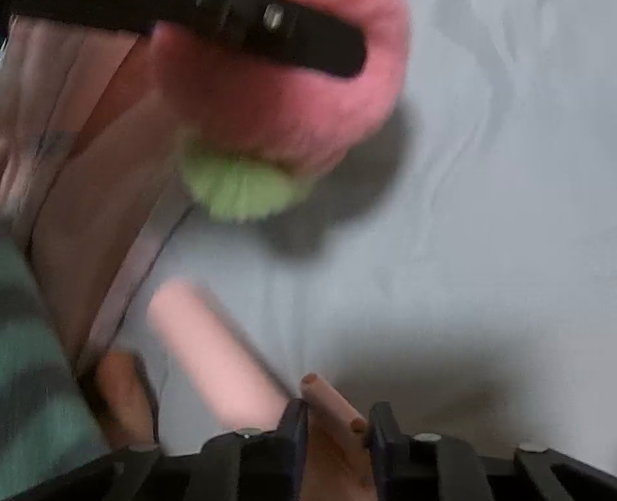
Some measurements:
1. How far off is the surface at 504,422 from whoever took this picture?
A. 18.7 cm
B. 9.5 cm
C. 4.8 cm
A
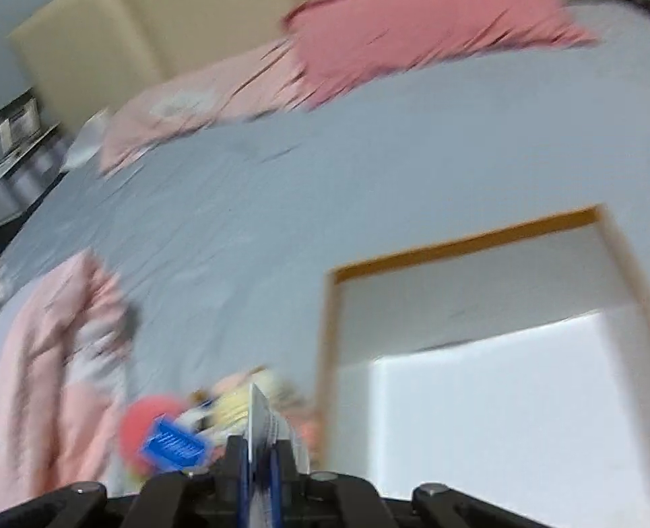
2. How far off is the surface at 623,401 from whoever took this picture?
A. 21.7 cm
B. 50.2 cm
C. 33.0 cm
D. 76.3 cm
C
